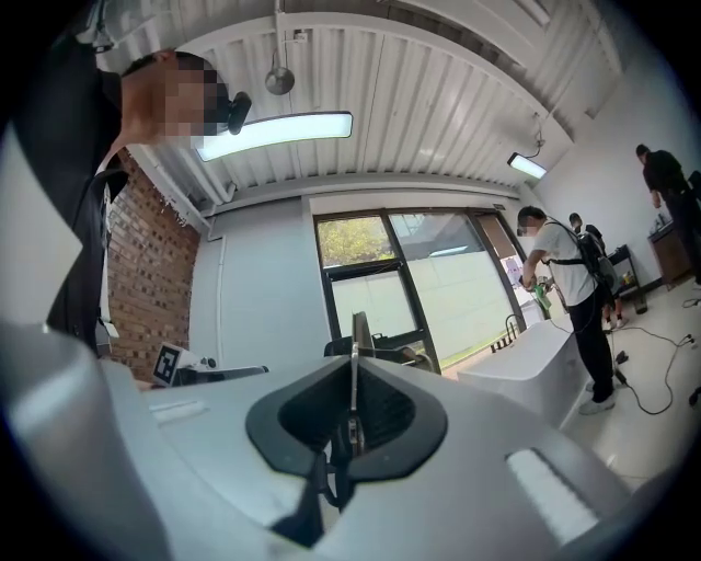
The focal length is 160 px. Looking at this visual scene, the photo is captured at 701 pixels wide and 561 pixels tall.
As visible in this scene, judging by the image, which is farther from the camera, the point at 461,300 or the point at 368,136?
the point at 461,300

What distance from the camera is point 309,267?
143.5 centimetres

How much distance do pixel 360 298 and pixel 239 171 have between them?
6.367 feet

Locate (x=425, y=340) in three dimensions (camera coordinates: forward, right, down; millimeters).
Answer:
(1541, 709, 658)

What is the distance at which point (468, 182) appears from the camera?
205.4cm

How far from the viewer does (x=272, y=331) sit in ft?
4.03

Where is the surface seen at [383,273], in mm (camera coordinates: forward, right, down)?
(1856, 324, -21)

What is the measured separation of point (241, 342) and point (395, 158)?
2.50 meters

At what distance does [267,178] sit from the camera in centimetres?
162.8

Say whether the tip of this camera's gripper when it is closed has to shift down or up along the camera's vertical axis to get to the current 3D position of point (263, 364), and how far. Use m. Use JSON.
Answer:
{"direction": "down", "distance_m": 0.653}

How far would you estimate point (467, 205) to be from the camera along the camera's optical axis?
7.543 ft

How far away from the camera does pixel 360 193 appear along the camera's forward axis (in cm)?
184.7

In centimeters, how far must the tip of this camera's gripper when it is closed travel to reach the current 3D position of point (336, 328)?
145.4

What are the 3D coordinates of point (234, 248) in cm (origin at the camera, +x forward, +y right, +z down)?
(148.2, -124.0, -27.8)

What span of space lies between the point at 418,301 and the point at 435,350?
1.714 feet

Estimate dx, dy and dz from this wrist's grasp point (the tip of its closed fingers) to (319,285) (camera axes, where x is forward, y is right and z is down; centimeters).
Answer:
(127.4, -29.7, 3.4)

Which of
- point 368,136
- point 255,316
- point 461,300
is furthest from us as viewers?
point 461,300

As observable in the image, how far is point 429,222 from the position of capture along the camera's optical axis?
87.00 inches

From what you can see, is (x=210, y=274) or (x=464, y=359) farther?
(x=464, y=359)

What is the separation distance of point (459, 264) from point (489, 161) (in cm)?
170.8

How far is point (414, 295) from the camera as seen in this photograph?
5.564 ft

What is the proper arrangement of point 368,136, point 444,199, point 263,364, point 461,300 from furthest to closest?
1. point 444,199
2. point 461,300
3. point 368,136
4. point 263,364

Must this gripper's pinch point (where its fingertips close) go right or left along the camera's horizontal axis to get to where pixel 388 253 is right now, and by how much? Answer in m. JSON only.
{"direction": "right", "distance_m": 0.405}

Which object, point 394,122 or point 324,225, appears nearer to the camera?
point 394,122

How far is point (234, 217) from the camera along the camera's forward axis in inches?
64.08

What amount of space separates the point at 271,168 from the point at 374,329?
205.0cm

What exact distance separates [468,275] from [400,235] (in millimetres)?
1053
